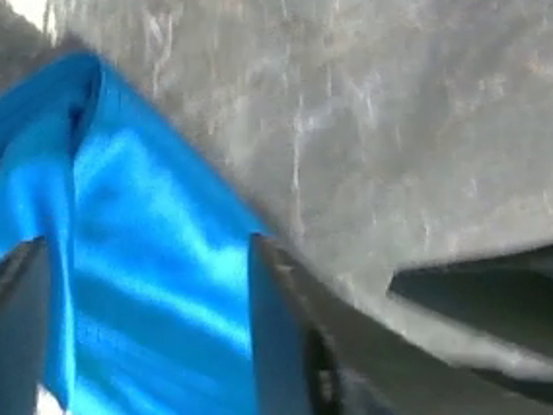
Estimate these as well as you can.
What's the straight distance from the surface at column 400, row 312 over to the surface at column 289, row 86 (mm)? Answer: 119 mm
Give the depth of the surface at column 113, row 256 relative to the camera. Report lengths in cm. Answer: 20.8 cm
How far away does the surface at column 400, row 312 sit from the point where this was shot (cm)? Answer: 31.0 cm
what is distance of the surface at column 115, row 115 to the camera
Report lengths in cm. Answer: 18.6 cm
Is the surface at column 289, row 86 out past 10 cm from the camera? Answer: yes
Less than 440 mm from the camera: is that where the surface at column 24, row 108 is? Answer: yes
